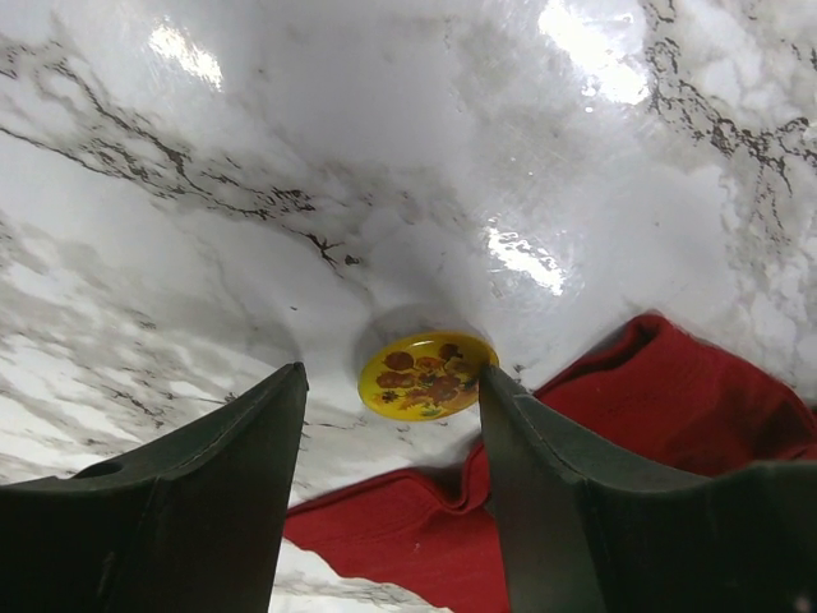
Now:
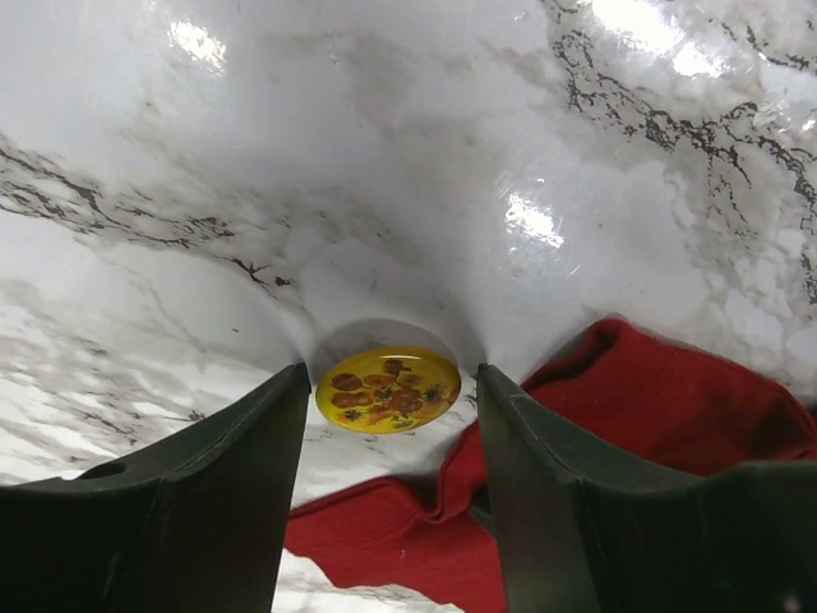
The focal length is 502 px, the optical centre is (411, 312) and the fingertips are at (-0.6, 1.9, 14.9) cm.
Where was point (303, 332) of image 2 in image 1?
[360, 313]
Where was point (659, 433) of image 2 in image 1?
[677, 429]
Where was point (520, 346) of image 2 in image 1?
[563, 337]
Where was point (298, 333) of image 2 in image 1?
[354, 315]
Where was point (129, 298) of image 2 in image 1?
[193, 269]
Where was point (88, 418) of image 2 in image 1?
[118, 397]
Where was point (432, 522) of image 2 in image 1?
[454, 513]
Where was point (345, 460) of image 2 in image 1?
[373, 450]
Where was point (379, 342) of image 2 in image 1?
[432, 327]
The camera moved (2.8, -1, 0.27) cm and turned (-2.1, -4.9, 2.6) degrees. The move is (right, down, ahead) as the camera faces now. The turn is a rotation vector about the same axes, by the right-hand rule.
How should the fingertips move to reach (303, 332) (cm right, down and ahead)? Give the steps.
Same point in image 1: (360, 313)
Lens distortion: small
Without the rotation = (360, 313) rotated by (2.1, 4.9, -2.6) degrees = (403, 296)
Parallax in x = 403 - 303 = 100 px
Pixels from centre = 403 - 411 = -8 px
Depth = (focal length × move right - pixels from centre × move ahead) / parallax = (502 × 2.8 - (-8) × 0.27) / 100 = (1405.6 - (-2.16)) / 100 = 1407.76 / 100 = 14.1 cm
Right of the camera = (x - centre x) × depth / focal length = (303 - 411) × 14.1 / 502 = -3.0 cm
Down from the camera = (y - centre y) × depth / focal length = (332 - 312) × 14.1 / 502 = 0.6 cm
From the fingertips = (right, down, depth) - fingertips = (-3.0, 0.6, 14.1) - (-0.6, 1.9, 14.9) = (-2.4, -1.3, -0.8) cm
If I closed now, would that point be between the fingertips? maybe
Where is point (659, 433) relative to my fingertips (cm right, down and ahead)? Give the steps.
Same point in image 1: (677, 429)
Lens distortion: small
Without the rotation = (677, 429) rotated by (2.1, 4.9, -2.6) degrees = (737, 402)
Parallax in x = 737 - 659 = 78 px
Pixels from centre = 737 - 411 = 326 px
Depth = (focal length × move right - pixels from centre × move ahead) / parallax = (502 × 2.8 - 326 × 0.27) / 78 = (1405.6 - 88.02) / 78 = 1317.58 / 78 = 16.9 cm
Right of the camera = (x - centre x) × depth / focal length = (659 - 411) × 16.9 / 502 = 8.3 cm
Down from the camera = (y - centre y) × depth / focal length = (433 - 312) × 16.9 / 502 = 4.1 cm
From the fingertips = (right, down, depth) - fingertips = (8.3, 4.1, 16.9) - (-0.6, 1.9, 14.9) = (8.9, 2.2, 2.0) cm
If I closed now, would that point be between the fingertips? no
